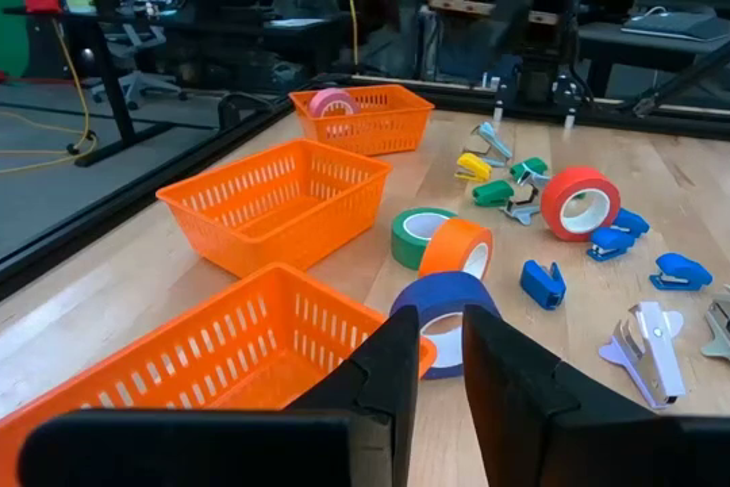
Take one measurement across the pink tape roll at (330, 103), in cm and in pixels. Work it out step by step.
Actual span ≈ 5.7 cm
Edges: (308, 104), (354, 100)
Span in the image = √((354 − 308)² + (104 − 100)²) = 46 px
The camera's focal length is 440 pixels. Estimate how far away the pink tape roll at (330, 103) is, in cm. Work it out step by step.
Depth = focal length × actual span / span in the image = 440 × 5.7 / 46 = 54.5 cm
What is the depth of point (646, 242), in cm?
39.2
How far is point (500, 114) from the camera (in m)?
0.668
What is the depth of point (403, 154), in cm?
54.7
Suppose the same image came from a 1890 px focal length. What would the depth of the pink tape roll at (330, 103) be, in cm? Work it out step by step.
Depth = focal length × actual span / span in the image = 1890 × 5.7 / 46 = 234.2 cm
